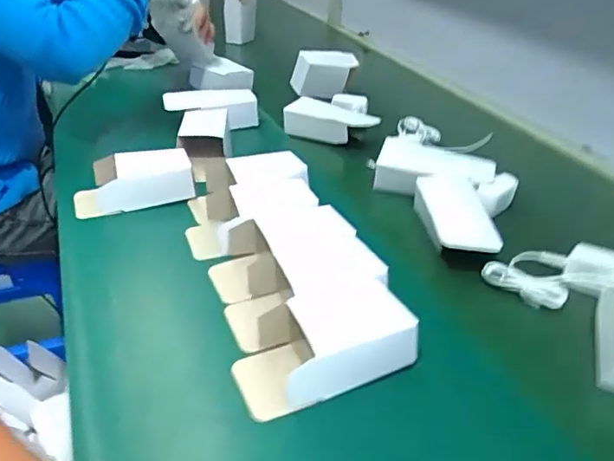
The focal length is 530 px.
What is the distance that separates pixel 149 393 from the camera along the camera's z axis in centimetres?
43.8

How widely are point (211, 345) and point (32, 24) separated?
519 mm

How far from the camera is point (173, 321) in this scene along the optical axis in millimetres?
495

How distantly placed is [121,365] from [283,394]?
145mm

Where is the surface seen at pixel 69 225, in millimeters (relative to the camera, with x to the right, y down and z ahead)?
(-278, -5, 609)

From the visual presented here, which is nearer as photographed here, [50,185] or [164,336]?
[164,336]

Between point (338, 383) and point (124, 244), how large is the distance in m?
0.309

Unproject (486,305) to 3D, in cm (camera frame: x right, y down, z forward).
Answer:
(19.6, 8.2, 59.9)

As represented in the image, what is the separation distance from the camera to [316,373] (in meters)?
0.408

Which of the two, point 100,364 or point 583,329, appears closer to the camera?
point 100,364

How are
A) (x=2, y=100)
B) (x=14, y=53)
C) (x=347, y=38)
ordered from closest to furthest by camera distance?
(x=14, y=53), (x=2, y=100), (x=347, y=38)

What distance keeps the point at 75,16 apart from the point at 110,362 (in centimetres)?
48.7

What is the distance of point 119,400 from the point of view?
433mm

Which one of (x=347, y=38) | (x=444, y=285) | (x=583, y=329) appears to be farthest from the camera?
(x=347, y=38)

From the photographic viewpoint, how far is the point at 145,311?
50.7cm

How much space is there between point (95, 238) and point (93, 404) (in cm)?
22.7

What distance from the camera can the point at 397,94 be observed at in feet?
4.179

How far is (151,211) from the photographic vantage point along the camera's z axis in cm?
64.4

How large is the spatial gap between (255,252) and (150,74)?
0.743 metres

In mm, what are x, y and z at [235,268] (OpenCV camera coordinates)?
(-75, 39, 548)

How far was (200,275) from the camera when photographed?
1.811ft

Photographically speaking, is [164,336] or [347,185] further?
[347,185]

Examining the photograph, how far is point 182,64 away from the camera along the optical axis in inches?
44.32
